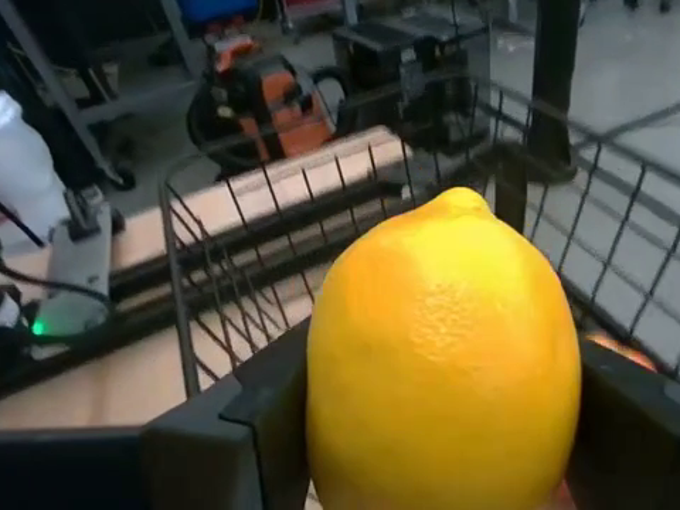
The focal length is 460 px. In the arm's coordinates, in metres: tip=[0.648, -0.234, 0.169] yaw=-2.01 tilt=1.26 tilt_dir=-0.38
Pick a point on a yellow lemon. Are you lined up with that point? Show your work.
Yellow lemon: pixel (441, 354)
Where the gripper would land, going straight down: (438, 335)
Gap right in the image ≈ 0.002 m
Gap up in the image ≈ -0.029 m
Image right, in the arm's axes = (cos(yaw), sin(yaw)) = (cos(-2.01), sin(-2.01)) = (-0.425, -0.905)
Image up, in the arm's axes = (-sin(yaw), cos(yaw)) = (0.905, -0.425)
Move = gap right * image right + gap up * image up = 0.002 * (-0.425, -0.905) + (-0.029) * (0.905, -0.425) = (-0.027, 0.011) m
Target = tip + move = (0.648, -0.234) + (-0.027, 0.011) = (0.621, -0.223) m
Length of the move = sqrt((-0.027)^2 + 0.011^2) = 0.029 m
Lined up (within 0.02 m)? 0.029 >= 0.02, so no
